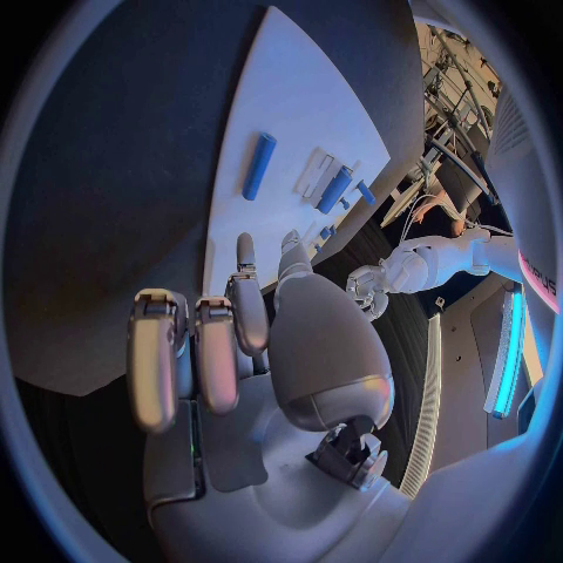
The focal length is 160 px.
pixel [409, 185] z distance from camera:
1.169 meters
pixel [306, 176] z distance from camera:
0.180 meters
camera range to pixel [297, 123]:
0.117 meters
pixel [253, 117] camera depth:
0.094 meters
